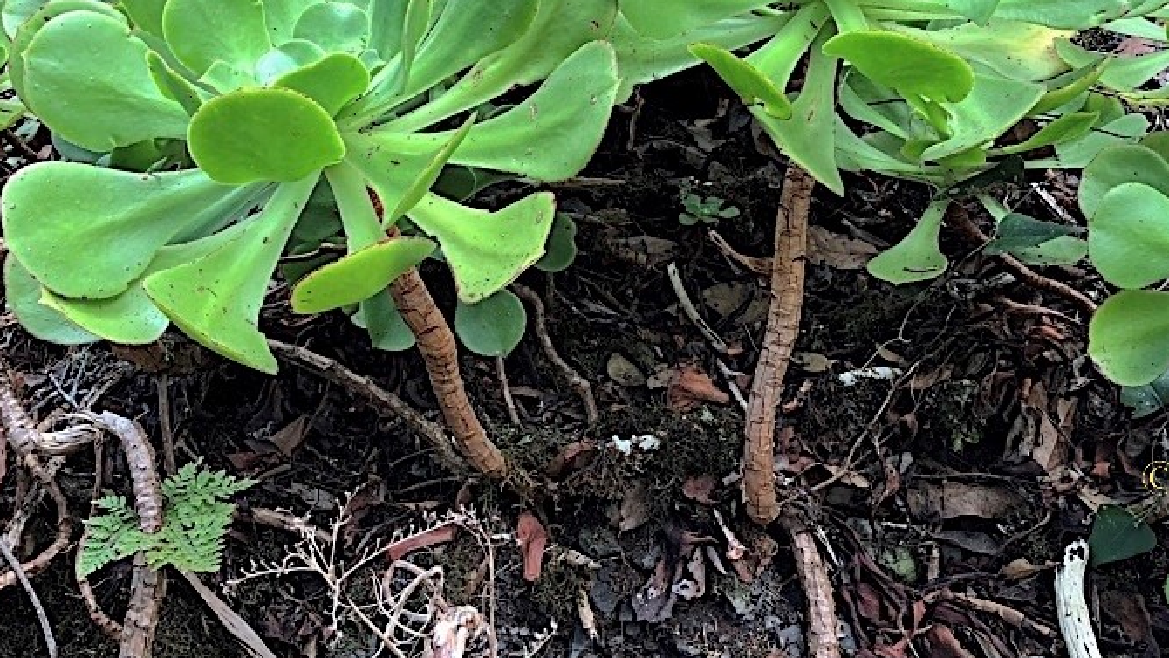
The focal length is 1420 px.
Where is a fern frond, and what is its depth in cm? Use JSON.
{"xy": [177, 524], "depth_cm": 61.7}
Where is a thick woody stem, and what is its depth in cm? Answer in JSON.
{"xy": [775, 346], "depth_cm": 58.1}
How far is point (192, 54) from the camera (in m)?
0.514
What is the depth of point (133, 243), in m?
0.517
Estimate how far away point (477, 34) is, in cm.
52.7
